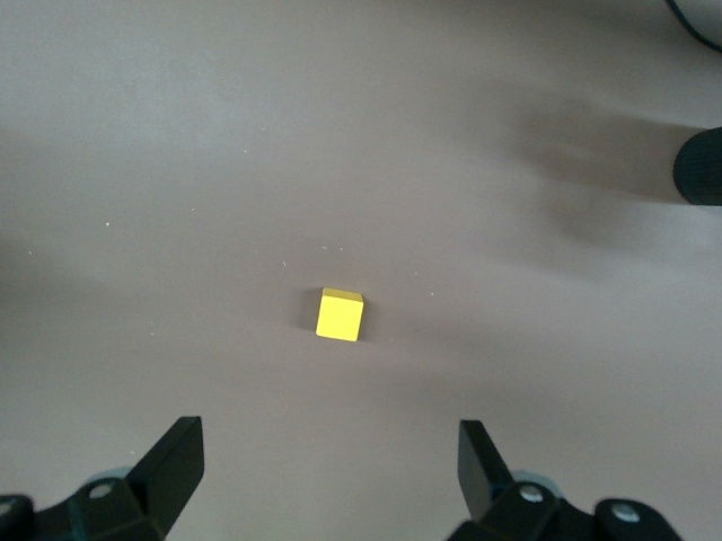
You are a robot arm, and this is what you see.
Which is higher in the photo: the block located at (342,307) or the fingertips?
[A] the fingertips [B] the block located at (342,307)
B
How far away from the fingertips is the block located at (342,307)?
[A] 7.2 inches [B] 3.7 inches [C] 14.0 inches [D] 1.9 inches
C
